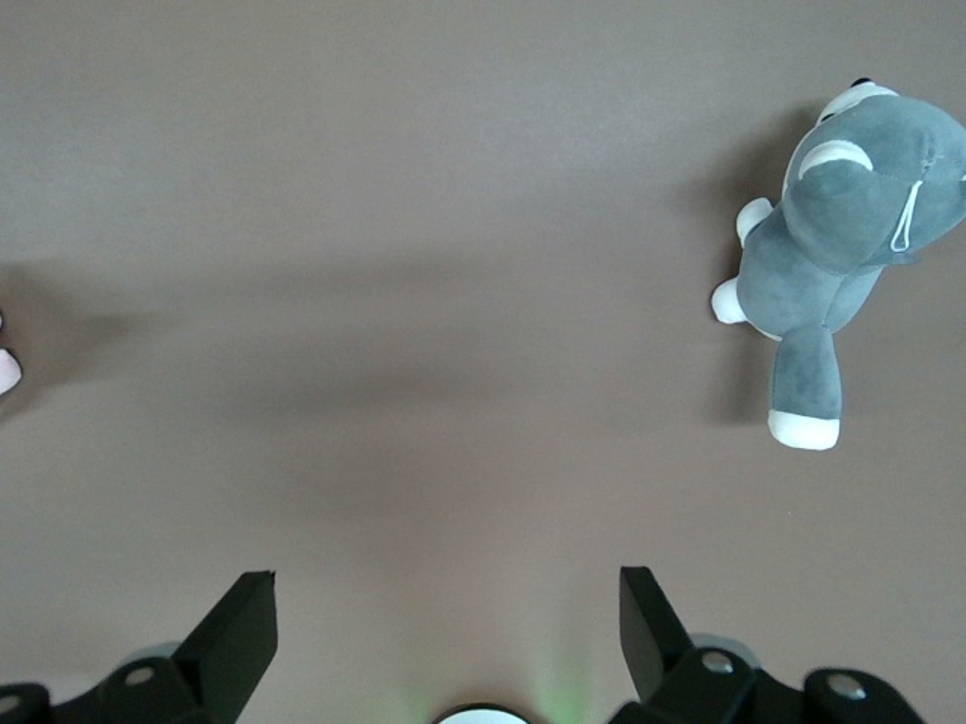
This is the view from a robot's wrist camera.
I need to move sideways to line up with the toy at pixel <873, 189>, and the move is 25.9 cm right.
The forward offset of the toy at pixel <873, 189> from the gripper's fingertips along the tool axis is 22.1 cm.
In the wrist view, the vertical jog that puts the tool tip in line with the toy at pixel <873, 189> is 14.7 cm up.
